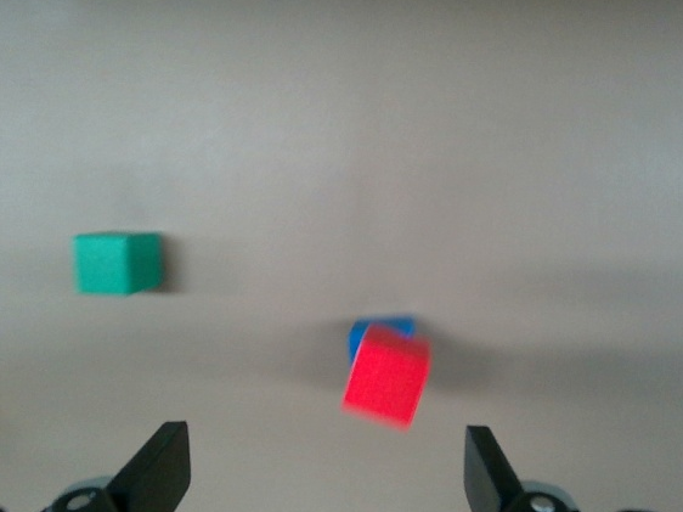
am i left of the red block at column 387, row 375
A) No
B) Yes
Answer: B
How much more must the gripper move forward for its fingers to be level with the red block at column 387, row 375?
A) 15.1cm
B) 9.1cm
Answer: A
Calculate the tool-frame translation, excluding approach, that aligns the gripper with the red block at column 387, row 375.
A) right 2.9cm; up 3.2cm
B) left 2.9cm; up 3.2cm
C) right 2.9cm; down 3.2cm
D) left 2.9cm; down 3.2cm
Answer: C
